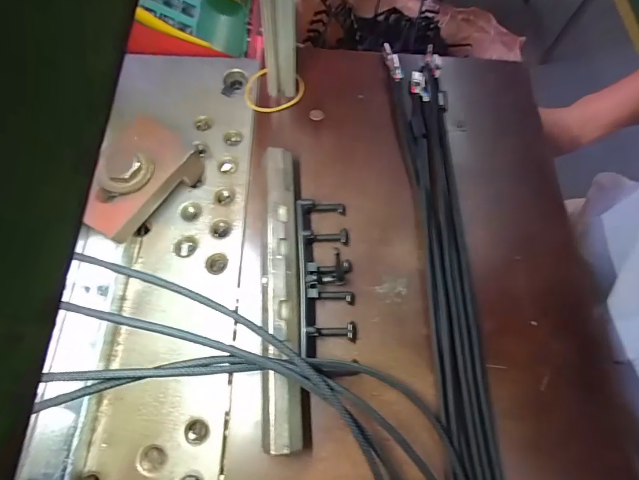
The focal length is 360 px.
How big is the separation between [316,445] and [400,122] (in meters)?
0.23

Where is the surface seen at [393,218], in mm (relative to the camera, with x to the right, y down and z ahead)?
(51, -15, 248)

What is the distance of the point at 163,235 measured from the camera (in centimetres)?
23.5

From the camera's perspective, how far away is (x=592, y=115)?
34.0 centimetres

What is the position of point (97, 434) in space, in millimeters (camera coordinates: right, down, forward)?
(-118, 104, 193)

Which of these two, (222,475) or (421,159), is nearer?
(222,475)

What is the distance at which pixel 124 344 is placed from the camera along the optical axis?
21.0cm

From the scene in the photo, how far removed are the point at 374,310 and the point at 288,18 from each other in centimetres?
19.3

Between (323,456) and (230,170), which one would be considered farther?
(230,170)

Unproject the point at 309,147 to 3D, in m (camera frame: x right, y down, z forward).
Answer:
(-0.007, -0.067, 0.263)

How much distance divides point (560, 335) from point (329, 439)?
158 millimetres

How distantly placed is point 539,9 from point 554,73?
1.213 feet

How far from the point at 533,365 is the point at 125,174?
27.1 centimetres

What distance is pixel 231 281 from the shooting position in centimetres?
22.8

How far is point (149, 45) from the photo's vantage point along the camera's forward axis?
30.3 centimetres

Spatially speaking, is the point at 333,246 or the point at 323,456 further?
the point at 333,246

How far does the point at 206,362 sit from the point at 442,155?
0.695 feet

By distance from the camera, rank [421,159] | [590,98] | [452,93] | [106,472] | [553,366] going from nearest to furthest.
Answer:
1. [106,472]
2. [553,366]
3. [421,159]
4. [452,93]
5. [590,98]

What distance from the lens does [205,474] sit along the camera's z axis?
0.19 meters

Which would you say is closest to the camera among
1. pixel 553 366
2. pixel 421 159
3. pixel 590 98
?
pixel 553 366

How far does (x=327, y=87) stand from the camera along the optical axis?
11.35 inches

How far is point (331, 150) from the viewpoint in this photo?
0.861 feet

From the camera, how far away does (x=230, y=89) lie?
11.17 inches
